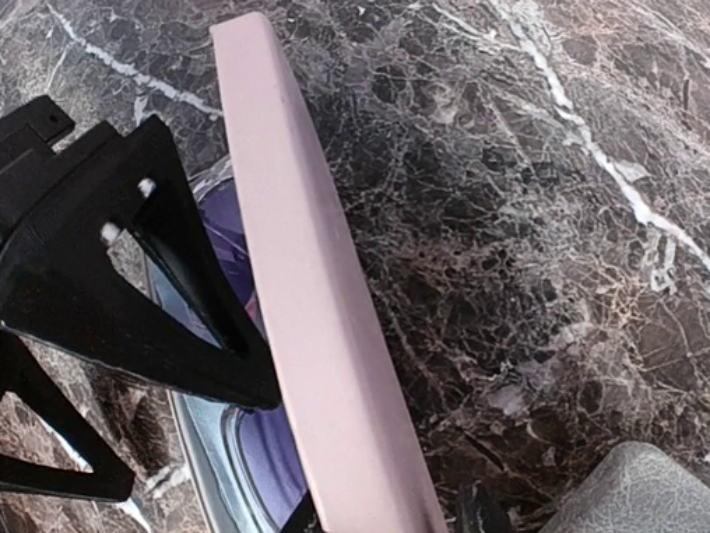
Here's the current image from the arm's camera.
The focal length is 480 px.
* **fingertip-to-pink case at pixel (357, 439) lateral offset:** Left 0.3 inches
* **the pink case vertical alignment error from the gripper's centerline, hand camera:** Up 1.1 inches
